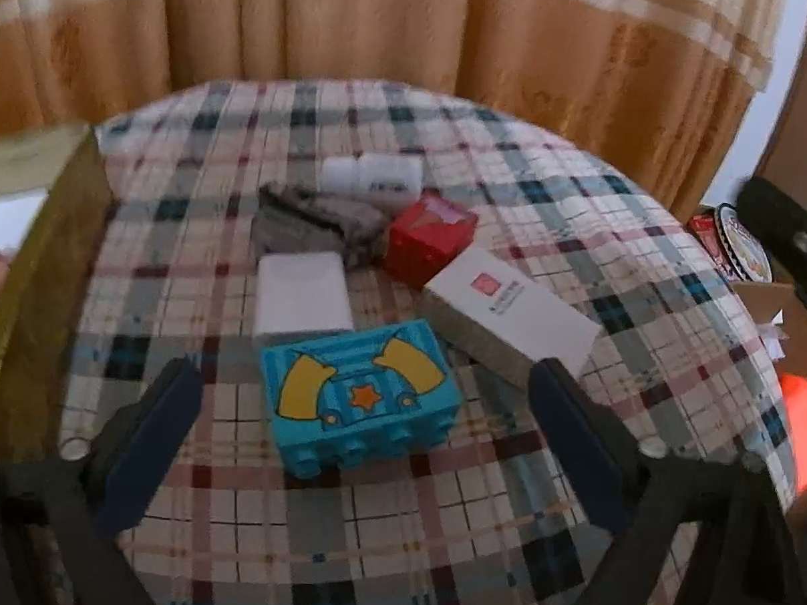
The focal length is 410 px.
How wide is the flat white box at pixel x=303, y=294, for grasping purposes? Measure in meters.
about 0.037 meters

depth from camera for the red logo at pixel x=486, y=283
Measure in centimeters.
about 17.4 centimeters

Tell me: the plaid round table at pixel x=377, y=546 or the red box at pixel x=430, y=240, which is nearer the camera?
the plaid round table

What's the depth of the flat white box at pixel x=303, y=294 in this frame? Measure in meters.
about 0.164 meters

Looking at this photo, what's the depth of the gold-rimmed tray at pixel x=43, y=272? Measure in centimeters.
about 13.6 centimeters

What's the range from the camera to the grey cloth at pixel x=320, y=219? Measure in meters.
about 0.187 meters

